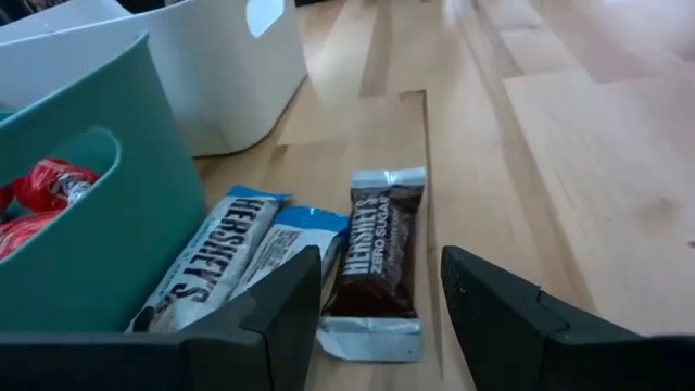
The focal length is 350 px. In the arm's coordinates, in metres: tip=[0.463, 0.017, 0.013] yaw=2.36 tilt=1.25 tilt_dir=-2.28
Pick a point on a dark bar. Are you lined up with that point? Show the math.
Dark bar: pixel (378, 257)
Where the gripper would land, going straight down: (385, 271)
Gap right in the image: about -0.002 m
Gap up in the image: about 0.005 m
Image right, in the arm's axes = (cos(yaw), sin(yaw)) = (cos(2.36), sin(2.36)) = (-0.710, 0.704)
Image up, in the arm's axes = (-sin(yaw), cos(yaw)) = (-0.704, -0.710)
Move = gap right * image right + gap up * image up = -0.002 * (-0.710, 0.704) + 0.005 * (-0.704, -0.710) = (-0.002, -0.005) m
Target = tip + move = (0.463, 0.017) + (-0.002, -0.005) = (0.461, 0.012) m
Length of the move = sqrt((-0.002)^2 + (-0.005)^2) = 0.005 m
Lined up (within 0.02 m)? 0.005 < 0.02, so yes
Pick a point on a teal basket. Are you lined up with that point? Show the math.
Teal basket: pixel (98, 217)
Where the gripper would land, going straight down: (385, 271)
Gap right in the image: about -0.083 m
Gap up in the image: about 0.005 m
Image right, in the arm's axes = (cos(yaw), sin(yaw)) = (cos(2.36), sin(2.36)) = (-0.710, 0.704)
Image up, in the arm's axes = (-sin(yaw), cos(yaw)) = (-0.704, -0.710)
Move = gap right * image right + gap up * image up = -0.083 * (-0.710, 0.704) + 0.005 * (-0.704, -0.710) = (0.055, -0.062) m
Target = tip + move = (0.463, 0.017) + (0.055, -0.062) = (0.518, -0.045) m
Length of the move = sqrt(0.055^2 + (-0.062)^2) = 0.083 m
Lined up (within 0.02 m)? 0.083 >= 0.02, so no
